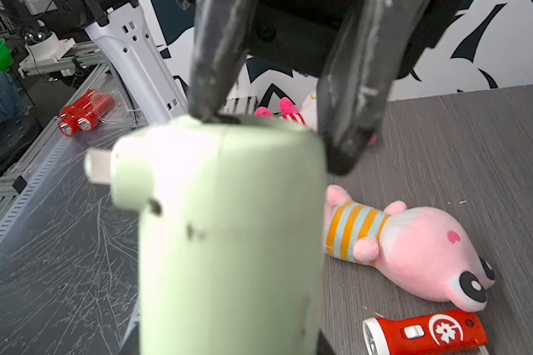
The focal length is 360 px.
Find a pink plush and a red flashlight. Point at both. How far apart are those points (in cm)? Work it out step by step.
Pink plush: at (412, 243), depth: about 39.8 cm
Red flashlight: at (398, 341), depth: about 37.1 cm
Gap across the image: about 9.1 cm
Depth gap = 39.8 - 37.1 = 2.7 cm
Total distance = sqrt(gap across the image^2 + depth gap^2) = sqrt(9.1^2 + 2.7^2) = 9.5 cm
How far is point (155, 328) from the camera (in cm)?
6.9
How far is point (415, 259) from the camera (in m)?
0.392
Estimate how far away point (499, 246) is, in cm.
45.4
